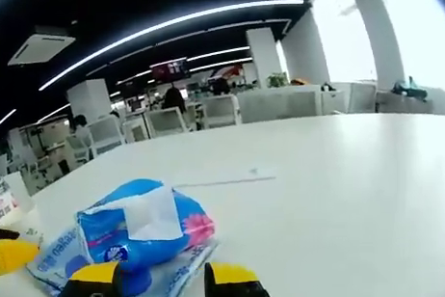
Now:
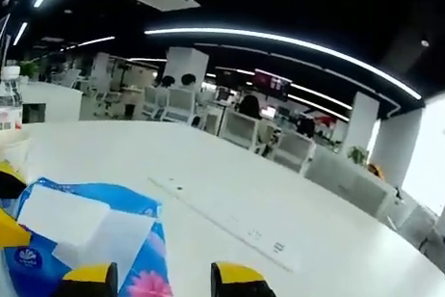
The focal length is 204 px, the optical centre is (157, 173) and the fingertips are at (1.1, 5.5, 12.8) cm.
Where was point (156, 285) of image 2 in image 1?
[198, 221]
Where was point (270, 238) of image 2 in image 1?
[243, 170]
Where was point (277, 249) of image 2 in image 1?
[253, 172]
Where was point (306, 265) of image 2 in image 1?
[283, 169]
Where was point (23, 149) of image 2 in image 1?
[36, 215]
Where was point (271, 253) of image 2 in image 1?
[250, 176]
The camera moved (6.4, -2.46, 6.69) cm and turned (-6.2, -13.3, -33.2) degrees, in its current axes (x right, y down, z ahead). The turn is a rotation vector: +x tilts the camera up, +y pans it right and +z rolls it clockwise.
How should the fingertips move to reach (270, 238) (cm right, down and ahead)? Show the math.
Match in image 1: (243, 170)
Lens distortion: too large to triangulate
Depth by eye ≈ 28.1 cm
Right of the camera ≈ 18.2 cm
Down from the camera ≈ 10.5 cm
From the fingertips = (right, down, depth) − fingertips = (18.2, 10.5, 28.1) − (1.1, 5.5, 12.8) = (17.1, 5.0, 15.3) cm
Between the fingers? no
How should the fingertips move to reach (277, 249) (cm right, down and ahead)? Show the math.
Match in image 1: (253, 172)
Lens distortion: too large to triangulate
Depth by eye ≈ 25.8 cm
Right of the camera ≈ 18.5 cm
Down from the camera ≈ 11.6 cm
From the fingertips = (right, down, depth) − fingertips = (18.5, 11.6, 25.8) − (1.1, 5.5, 12.8) = (17.4, 6.1, 13.0) cm
Between the fingers? no
